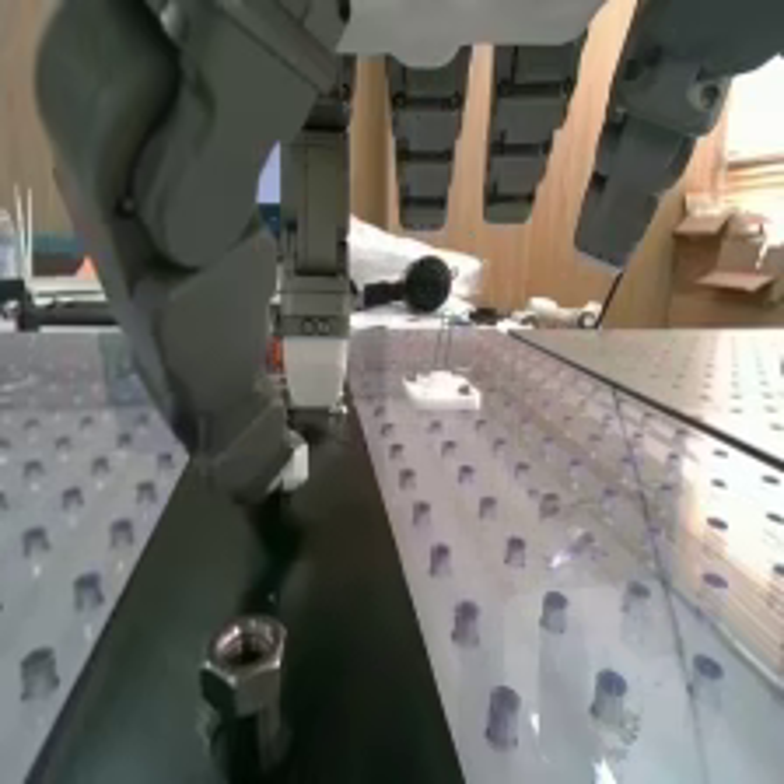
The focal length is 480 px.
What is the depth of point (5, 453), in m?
0.202
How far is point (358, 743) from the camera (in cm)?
8.2
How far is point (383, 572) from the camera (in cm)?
12.4
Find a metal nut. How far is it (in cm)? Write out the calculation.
Pixel: (239, 670)
Edges: (204, 666), (281, 666)
Apparent span = 281 - 204 = 77 px
Actual span: about 1.2 cm
Distance from the camera = focal length * actual span / apparent span = 480 * 1.2 / 77 = 7.5 cm
